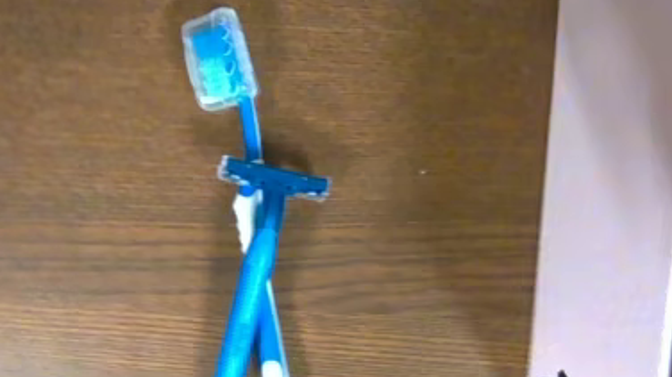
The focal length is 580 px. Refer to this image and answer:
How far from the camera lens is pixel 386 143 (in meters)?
0.244

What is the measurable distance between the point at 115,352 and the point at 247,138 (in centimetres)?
10.8

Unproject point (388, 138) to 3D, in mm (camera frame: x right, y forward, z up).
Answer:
(21, 244, 21)

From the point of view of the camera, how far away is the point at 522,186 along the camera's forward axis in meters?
0.245

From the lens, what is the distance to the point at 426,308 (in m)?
0.245

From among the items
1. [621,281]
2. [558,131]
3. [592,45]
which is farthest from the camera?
[558,131]

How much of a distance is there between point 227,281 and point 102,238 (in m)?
0.056

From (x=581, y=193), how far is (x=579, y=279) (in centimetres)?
3.0

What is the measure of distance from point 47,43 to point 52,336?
12.5 centimetres

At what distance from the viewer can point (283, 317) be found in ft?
0.801

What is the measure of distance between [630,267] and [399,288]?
96 mm

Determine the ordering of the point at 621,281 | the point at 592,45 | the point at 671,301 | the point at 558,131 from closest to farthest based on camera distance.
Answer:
the point at 671,301, the point at 621,281, the point at 592,45, the point at 558,131

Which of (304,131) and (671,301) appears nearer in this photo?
(671,301)

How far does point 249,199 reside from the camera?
0.756 ft

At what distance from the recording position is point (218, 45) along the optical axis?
0.227 metres

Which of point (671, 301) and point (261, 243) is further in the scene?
point (261, 243)

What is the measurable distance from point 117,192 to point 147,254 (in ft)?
0.096

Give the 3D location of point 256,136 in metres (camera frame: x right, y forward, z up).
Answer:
(-0.032, 0.233, 0.021)

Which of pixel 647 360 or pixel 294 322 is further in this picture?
pixel 294 322

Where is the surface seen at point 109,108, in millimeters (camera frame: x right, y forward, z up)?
(-95, 240, 34)

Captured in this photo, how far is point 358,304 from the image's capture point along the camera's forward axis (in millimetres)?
245

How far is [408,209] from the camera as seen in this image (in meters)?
0.244

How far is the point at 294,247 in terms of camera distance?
0.243 meters
